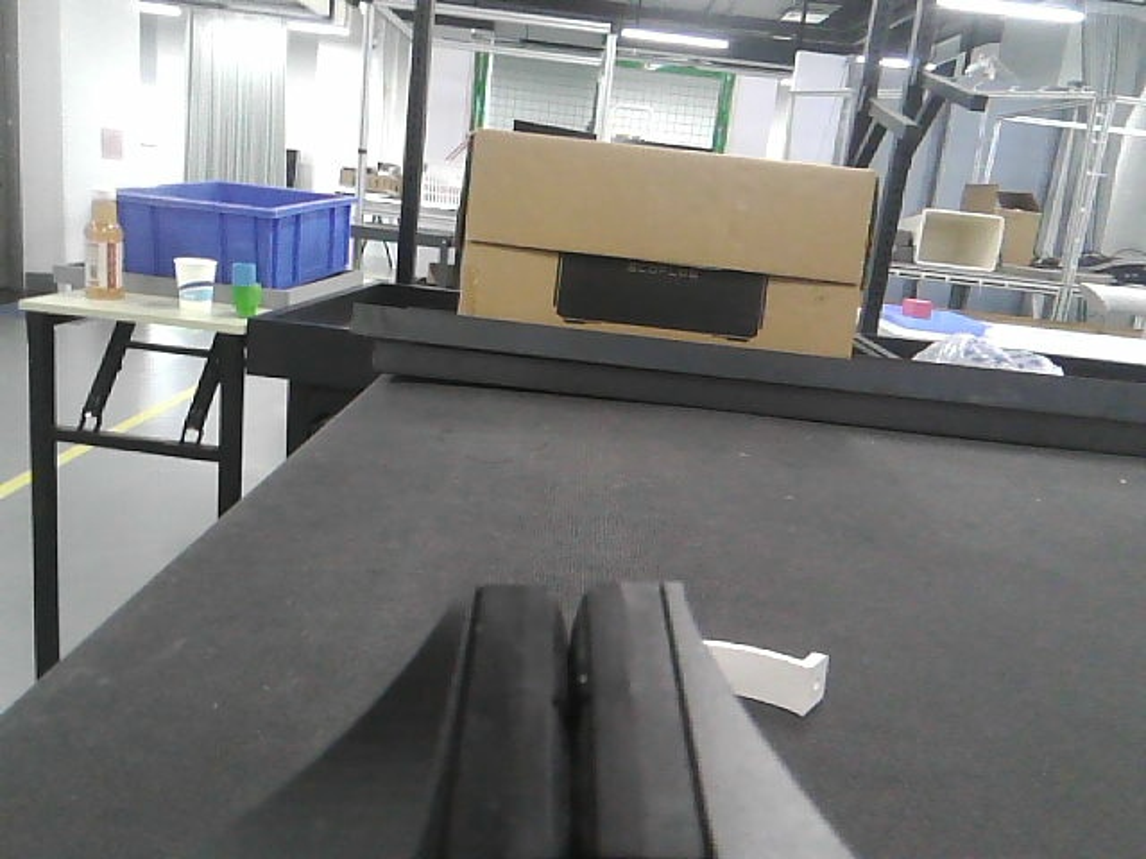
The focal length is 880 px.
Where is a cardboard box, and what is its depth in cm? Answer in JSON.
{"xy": [606, 237], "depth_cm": 97.6}
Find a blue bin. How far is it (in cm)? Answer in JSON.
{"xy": [289, 231], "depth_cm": 158.7}
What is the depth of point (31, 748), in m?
0.351
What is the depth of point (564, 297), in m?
0.988
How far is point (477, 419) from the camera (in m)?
0.868
